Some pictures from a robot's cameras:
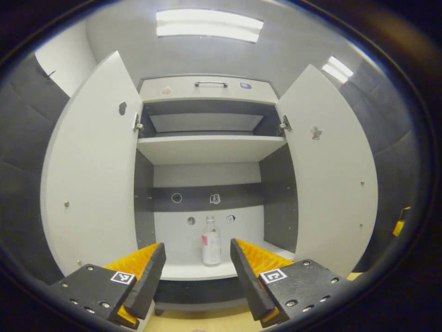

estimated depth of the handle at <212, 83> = 48.2 centimetres
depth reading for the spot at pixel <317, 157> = 34.2 centimetres
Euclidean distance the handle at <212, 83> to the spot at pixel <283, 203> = 58.1 centimetres
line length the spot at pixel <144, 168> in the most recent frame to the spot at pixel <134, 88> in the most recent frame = 32.3 centimetres
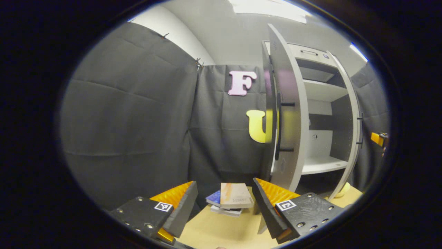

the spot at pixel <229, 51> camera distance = 227.3 centimetres
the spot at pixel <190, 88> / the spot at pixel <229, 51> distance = 221.6 centimetres
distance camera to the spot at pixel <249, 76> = 100.5 centimetres
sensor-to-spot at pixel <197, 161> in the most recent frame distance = 97.6 centimetres
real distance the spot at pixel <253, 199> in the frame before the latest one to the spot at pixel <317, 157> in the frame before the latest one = 40.7 centimetres
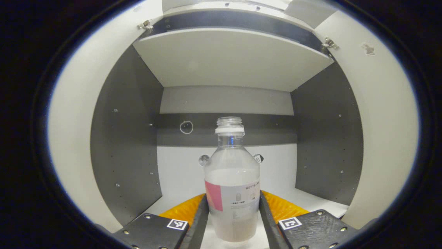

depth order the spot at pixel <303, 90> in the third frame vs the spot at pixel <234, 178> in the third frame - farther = The spot at pixel <303, 90> in the third frame
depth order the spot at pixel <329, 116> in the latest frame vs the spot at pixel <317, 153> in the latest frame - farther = The spot at pixel <317, 153> in the latest frame
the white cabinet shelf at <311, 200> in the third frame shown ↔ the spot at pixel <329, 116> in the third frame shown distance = 30.7 centimetres
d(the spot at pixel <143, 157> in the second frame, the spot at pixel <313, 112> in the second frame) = 119.7 centimetres
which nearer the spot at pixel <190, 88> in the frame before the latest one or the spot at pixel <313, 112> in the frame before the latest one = The spot at pixel <313, 112> in the frame before the latest one
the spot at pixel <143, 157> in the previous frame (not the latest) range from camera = 56.0 centimetres
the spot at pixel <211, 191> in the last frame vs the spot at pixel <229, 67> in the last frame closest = The spot at pixel <211, 191> in the last frame
